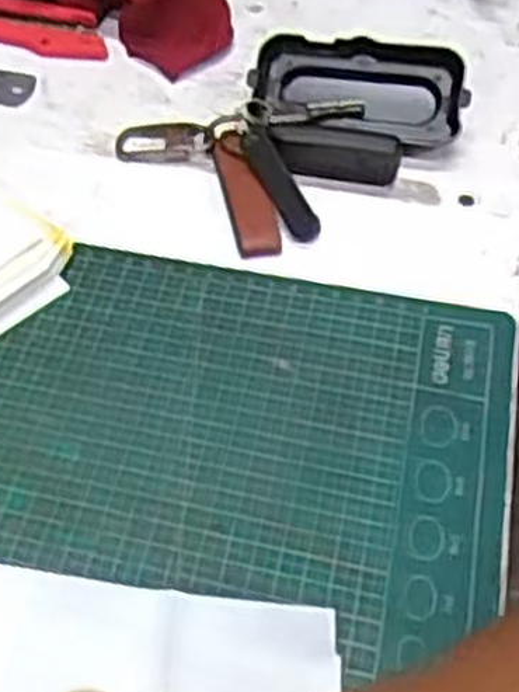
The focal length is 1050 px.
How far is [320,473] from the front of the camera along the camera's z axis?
43.4 centimetres

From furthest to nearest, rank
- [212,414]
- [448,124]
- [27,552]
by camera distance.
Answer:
[448,124]
[212,414]
[27,552]

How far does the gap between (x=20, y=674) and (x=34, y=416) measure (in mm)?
125

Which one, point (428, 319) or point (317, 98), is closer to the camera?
point (428, 319)

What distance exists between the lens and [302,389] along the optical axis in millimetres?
462

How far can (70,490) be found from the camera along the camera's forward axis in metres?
0.424

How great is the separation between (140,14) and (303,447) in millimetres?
317

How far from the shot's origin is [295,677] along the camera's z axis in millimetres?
370

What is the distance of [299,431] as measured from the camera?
446 mm

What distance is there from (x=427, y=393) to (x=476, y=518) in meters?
0.061

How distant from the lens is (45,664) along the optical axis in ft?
1.172

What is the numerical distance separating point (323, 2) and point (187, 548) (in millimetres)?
414

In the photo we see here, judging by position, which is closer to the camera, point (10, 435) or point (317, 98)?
point (10, 435)

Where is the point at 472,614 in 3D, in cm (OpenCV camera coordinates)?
(7.7, 9.7, 39.9)

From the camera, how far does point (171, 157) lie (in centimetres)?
56.3

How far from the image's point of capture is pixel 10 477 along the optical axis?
0.428 metres

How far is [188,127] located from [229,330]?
5.71 inches

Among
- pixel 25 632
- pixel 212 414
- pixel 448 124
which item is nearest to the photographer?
pixel 25 632

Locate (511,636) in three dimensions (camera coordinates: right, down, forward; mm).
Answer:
(77, 89, 339)

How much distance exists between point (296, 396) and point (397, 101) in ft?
0.714

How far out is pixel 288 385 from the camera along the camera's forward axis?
1.519ft

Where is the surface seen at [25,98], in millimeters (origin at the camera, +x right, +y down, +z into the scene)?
(-140, -149, 613)

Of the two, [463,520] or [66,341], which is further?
[66,341]
